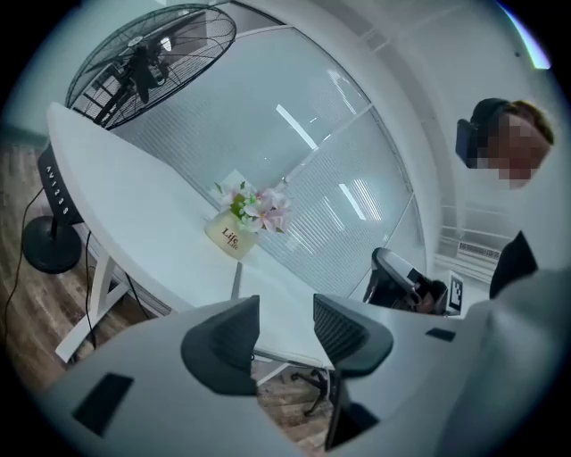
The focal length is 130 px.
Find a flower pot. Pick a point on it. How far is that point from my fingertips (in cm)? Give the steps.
Where the fingertips would meet: pixel (295, 291), depth ≈ 11.0 cm
Flower pot: pixel (223, 228), depth ≈ 27.1 cm
Ahead = object depth - fingertip depth = 27.1 - 11.0 = 16.1 cm
Right of the fingertips ≈ -14.2 cm
Down from the fingertips ≈ -5.5 cm
Distance = sqrt(ahead^2 + right^2 + down^2) = sqrt(16.1^2 + (-14.2)^2 + (-5.5)^2) = 22.2 cm
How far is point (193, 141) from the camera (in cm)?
54.8
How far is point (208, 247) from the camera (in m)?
0.24
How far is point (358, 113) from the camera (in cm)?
80.4
